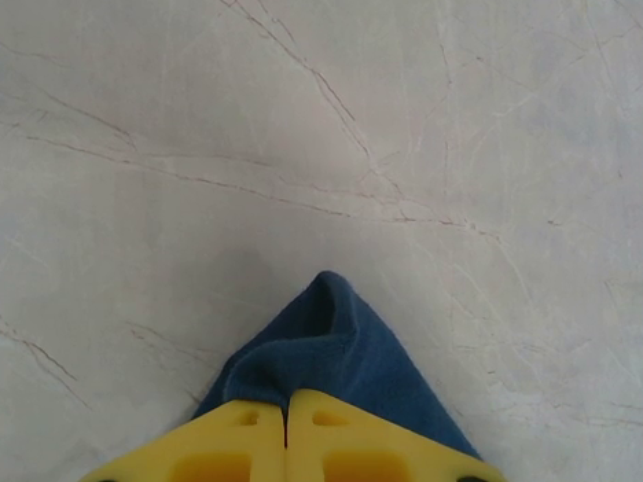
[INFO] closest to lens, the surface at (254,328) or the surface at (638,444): the surface at (254,328)
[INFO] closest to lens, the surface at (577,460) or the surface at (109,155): the surface at (109,155)
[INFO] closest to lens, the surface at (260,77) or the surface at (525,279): the surface at (260,77)
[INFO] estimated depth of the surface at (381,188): 17.2 cm
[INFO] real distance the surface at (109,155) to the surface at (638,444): 22.1 cm
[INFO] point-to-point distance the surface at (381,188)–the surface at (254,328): 5.9 cm
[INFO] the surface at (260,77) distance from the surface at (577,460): 18.0 cm
